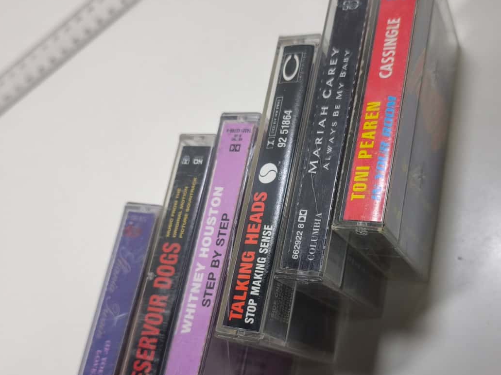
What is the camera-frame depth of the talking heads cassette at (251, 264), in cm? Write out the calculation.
Edge pixels: (318, 35), (255, 347)
Actual span parallel to the image plane ~ 12.5 cm
Apparent span = sqrt((318 - 255)**2 + (347 - 35)**2) = 318 px
Focal length ~ 550 px
Distance from the camera = focal length * actual span / apparent span = 550 * 12.5 / 318 = 21.6 cm
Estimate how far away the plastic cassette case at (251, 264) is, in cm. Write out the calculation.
Edge pixels: (316, 34), (253, 345)
Actual span parallel to the image plane ~ 12.5 cm
Apparent span = sqrt((316 - 253)**2 + (345 - 34)**2) = 317 px
Distance from the camera = focal length * actual span / apparent span = 550 * 12.5 / 317 = 21.7 cm
